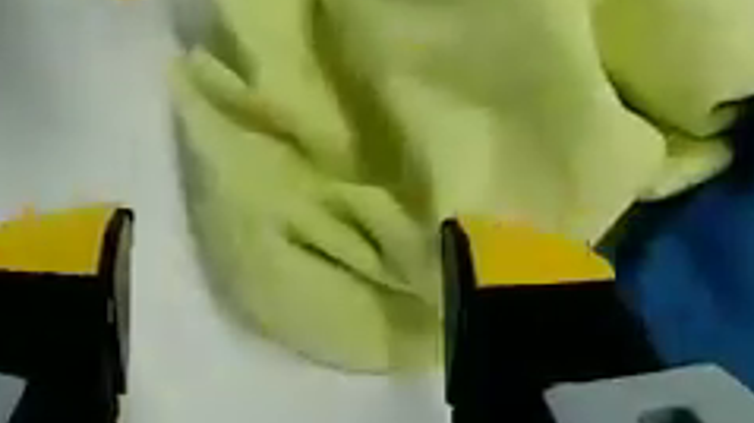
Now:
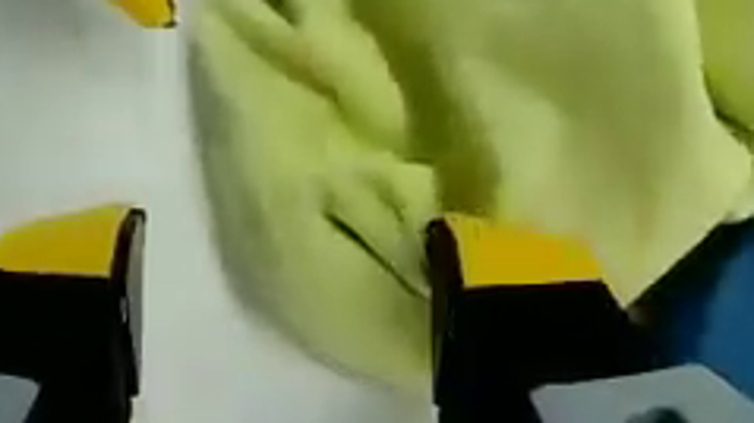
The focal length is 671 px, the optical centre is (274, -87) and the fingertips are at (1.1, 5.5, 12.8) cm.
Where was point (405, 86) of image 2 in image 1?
[354, 128]
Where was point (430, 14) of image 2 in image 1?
[371, 50]
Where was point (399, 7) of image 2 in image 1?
[346, 49]
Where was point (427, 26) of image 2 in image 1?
[369, 62]
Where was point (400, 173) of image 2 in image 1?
[355, 196]
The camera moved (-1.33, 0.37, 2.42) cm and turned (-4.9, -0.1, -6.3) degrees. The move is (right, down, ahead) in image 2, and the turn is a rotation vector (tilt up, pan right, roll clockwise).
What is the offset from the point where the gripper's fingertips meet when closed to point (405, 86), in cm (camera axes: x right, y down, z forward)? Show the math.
Match in image 1: (354, 128)
Lens distortion: small
With the camera's turn undone = (354, 128) rotated by (4.9, 0.1, 6.3) degrees = (333, 74)
Disparity in x = 333 − 405 = -72 px
Pixels from centre = 333 − 274 = 59 px
Depth = (focal length × move right − pixels from centre × move ahead) / disparity = (671 × (-1.33) − 59 × 2.42) / (-72) = (-892.43 − 142.78) / (-72) = -1035.21 / (-72) = 14.4 cm
Right of the camera ≈ 2.9 cm
Down from the camera ≈ 3.9 cm
Offset = (right, down, depth) − fingertips = (2.9, 3.9, 14.4) − (1.1, 5.5, 12.8) = (1.8, -1.6, 1.6) cm
Between the fingers? no
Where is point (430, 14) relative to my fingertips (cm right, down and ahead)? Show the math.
Match in image 1: (371, 50)
Lens distortion: small
With the camera's turn undone = (371, 50) rotated by (4.9, 0.1, 6.3) degrees = (359, 1)
Disparity in x = 359 − 430 = -71 px
Pixels from centre = 359 − 274 = 85 px
Depth = (focal length × move right − pixels from centre × move ahead) / disparity = (671 × (-1.33) − 85 × 2.42) / (-71) = (-892.43 − 205.7) / (-71) = -1098.13 / (-71) = 15.5 cm
Right of the camera = (x − centre x) × depth / focal length = (430 − 274) × 15.5 / 671 = 3.6 cm
Down from the camera = (y − centre y) × depth / focal length = (14 − (-87)) × 15.5 / 671 = 2.3 cm
Offset = (right, down, depth) − fingertips = (3.6, 2.3, 15.5) − (1.1, 5.5, 12.8) = (2.5, -3.2, 2.7) cm
Between the fingers? no
